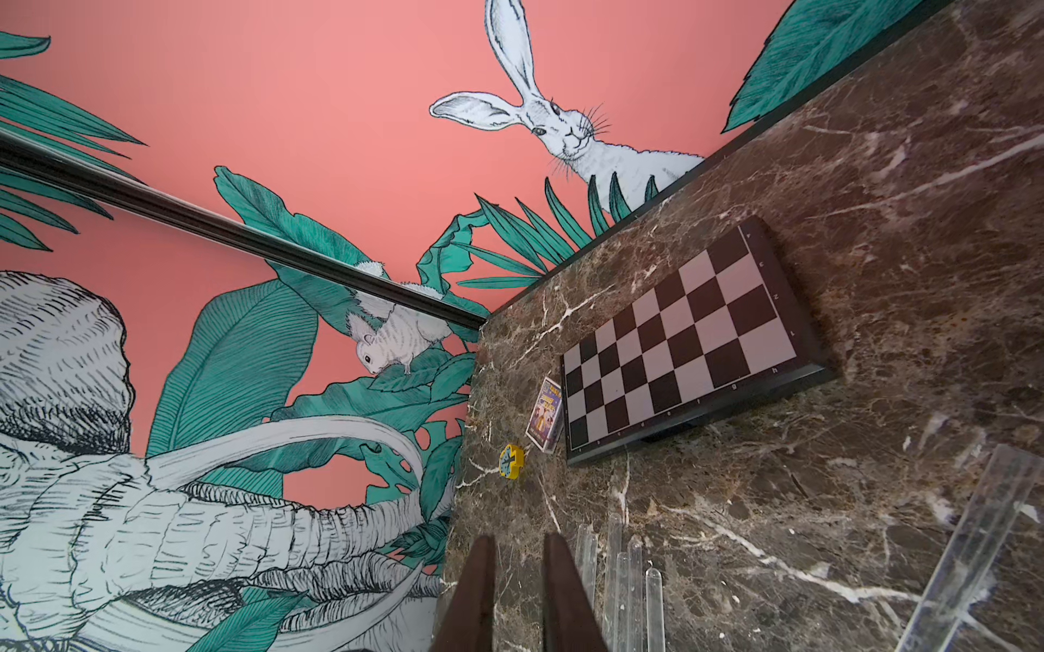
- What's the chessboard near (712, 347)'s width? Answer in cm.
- 14.1 centimetres.
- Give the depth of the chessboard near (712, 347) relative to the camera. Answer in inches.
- 12.7 inches.
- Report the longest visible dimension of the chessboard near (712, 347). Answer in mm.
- 268 millimetres.
